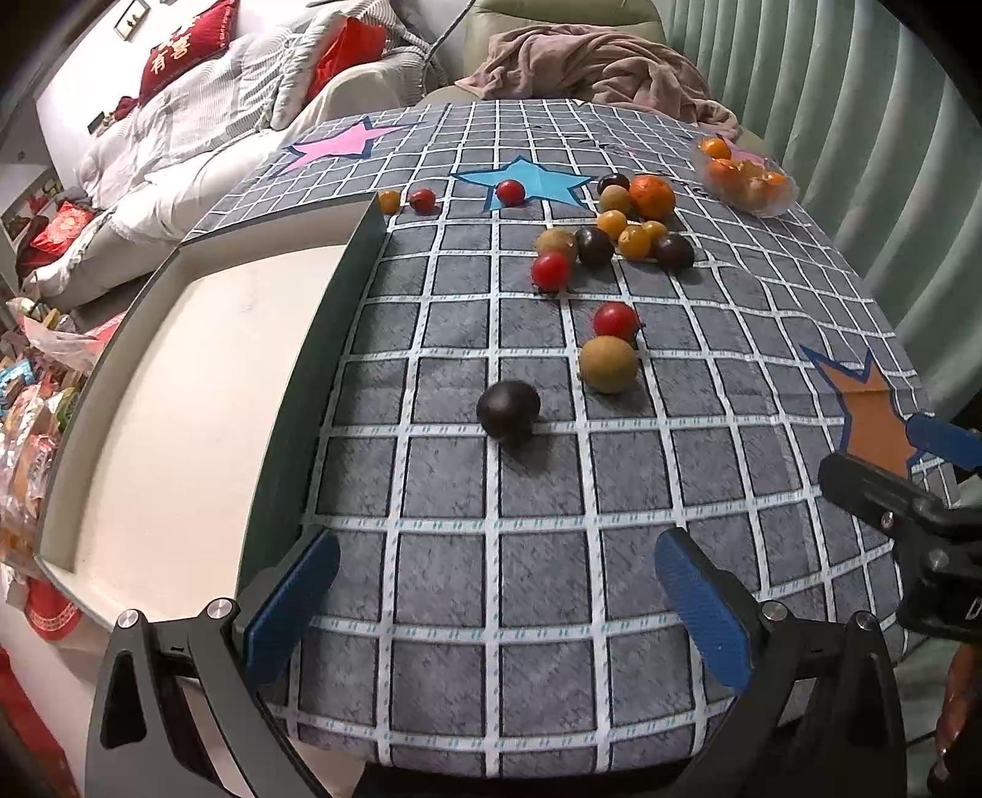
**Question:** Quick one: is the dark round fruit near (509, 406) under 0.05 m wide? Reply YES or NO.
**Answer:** YES.

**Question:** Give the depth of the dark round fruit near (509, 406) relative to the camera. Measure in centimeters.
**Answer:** 15 cm.

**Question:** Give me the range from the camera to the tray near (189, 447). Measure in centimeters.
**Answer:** 16 cm.

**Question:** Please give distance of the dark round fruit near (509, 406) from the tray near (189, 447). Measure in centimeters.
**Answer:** 17 cm.

